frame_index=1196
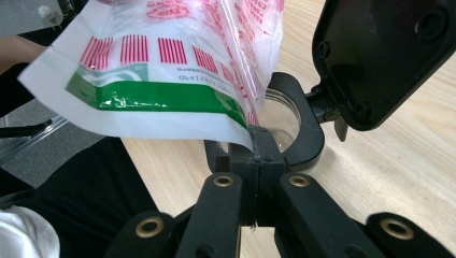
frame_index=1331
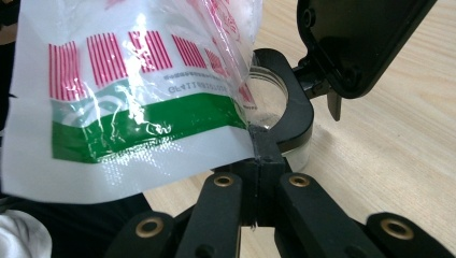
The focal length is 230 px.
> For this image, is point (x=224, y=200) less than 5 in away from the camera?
Yes
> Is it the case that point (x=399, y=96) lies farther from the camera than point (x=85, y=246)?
No
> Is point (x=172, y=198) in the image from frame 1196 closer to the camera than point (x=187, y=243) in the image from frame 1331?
No
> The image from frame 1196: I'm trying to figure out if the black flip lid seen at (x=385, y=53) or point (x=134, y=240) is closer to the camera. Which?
Point (x=134, y=240)
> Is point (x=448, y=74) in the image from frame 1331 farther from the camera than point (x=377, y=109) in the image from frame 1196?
Yes
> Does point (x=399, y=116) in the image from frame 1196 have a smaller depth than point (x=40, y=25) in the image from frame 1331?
No
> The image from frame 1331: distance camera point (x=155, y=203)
About 8.6 in
